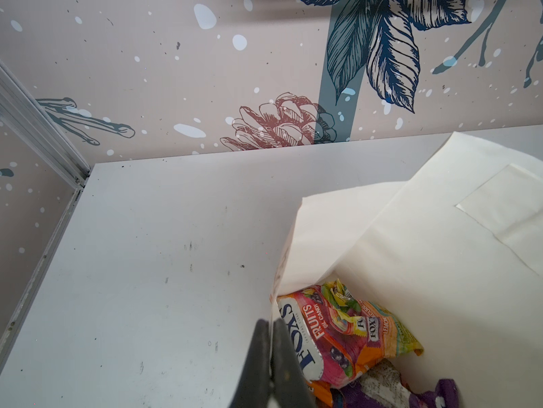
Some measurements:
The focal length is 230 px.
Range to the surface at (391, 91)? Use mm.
Around 480 mm
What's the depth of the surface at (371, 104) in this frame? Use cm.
Around 49.8 cm
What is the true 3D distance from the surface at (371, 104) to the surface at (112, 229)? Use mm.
Around 570 mm
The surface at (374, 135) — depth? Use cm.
Around 55.6 cm
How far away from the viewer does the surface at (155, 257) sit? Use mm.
Around 391 mm
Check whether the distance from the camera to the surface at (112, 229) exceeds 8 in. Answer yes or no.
Yes
